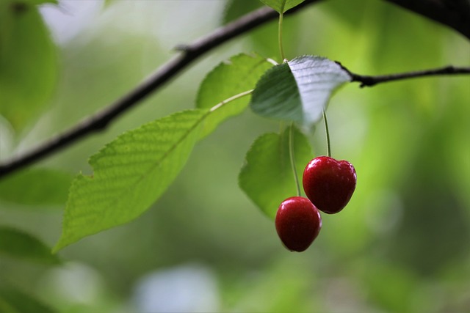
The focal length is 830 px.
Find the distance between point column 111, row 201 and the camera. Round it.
32 cm.

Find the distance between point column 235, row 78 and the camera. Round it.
34 cm.

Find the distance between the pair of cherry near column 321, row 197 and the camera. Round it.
29 cm.

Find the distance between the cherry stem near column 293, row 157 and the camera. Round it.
34 cm.

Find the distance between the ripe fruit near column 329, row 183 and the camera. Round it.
29 cm.

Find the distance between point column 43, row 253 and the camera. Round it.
43 cm.

